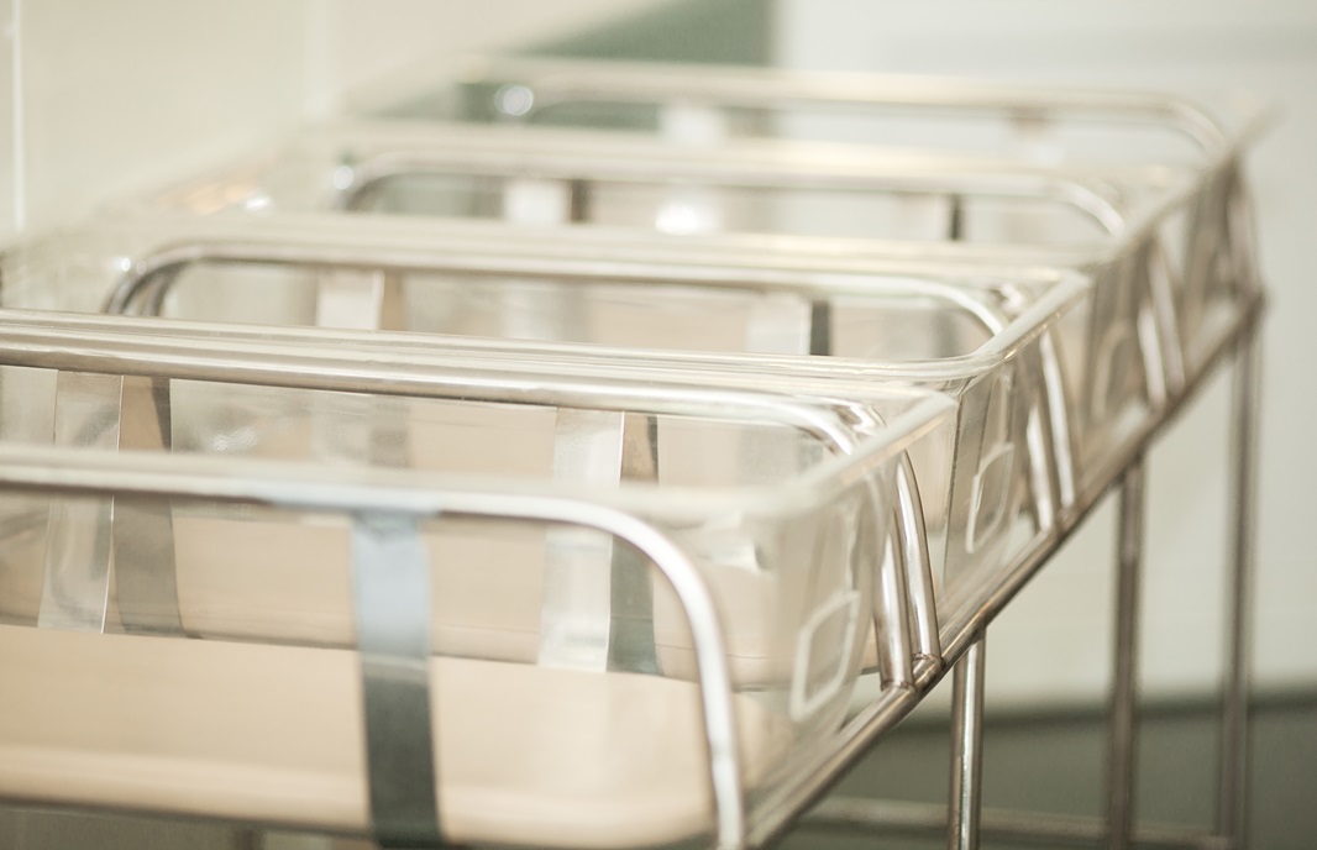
how far the stainless steel tube at pixel <1241, 597> from the curved metal bar at pixel <723, 176>
[A] 117 cm [B] 187 cm [C] 74 cm
[C]
how far the surface at <68, 29> from the surface at <1047, 656>
[A] 160 cm [B] 74 cm
[A]
how far the surface at <646, 320> from the surface at <83, 677>
[A] 117 cm [B] 62 cm
[B]
How far is the stainless steel tube at pixel <1241, 597> from where the picture was taken?
[A] 349 cm [B] 504 cm [C] 241 cm
[C]
